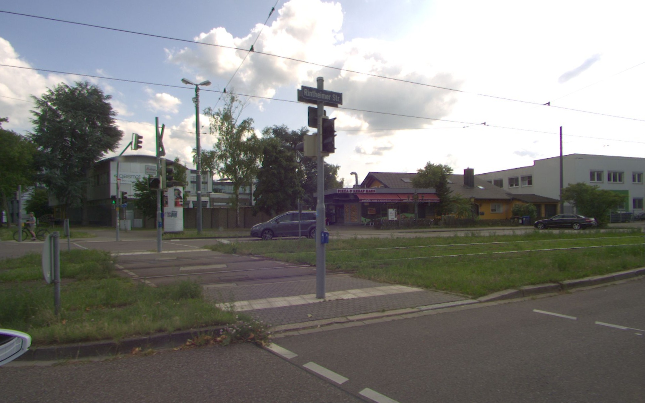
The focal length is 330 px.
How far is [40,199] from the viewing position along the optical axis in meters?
73.2

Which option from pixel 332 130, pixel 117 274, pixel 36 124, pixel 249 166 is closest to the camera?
pixel 332 130

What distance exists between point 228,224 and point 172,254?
25.5 meters

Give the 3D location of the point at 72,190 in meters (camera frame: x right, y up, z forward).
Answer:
(-30.02, 2.03, 39.59)

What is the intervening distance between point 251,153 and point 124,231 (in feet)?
44.6

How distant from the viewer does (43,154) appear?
41156 mm

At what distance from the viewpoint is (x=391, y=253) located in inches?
475

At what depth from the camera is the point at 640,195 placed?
49953 millimetres

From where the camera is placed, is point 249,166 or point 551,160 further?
point 551,160

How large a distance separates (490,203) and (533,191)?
41.0 feet

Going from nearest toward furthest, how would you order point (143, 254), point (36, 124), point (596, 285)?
point (596, 285) → point (143, 254) → point (36, 124)

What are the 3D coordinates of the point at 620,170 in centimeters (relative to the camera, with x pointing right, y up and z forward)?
(4409, 525, 4879)

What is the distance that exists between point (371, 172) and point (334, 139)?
146 feet

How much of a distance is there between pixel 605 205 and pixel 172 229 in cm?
4063

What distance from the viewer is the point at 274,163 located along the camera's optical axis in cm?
3181

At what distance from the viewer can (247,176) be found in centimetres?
3127

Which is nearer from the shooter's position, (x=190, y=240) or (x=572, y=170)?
(x=190, y=240)

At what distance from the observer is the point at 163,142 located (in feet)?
43.6

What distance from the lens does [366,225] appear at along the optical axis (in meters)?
36.6

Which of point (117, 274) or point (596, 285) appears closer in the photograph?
point (596, 285)

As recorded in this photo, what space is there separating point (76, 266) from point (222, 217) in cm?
2853

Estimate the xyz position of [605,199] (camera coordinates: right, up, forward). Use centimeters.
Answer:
(2851, 76, 3326)

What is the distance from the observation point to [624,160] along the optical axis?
49038mm
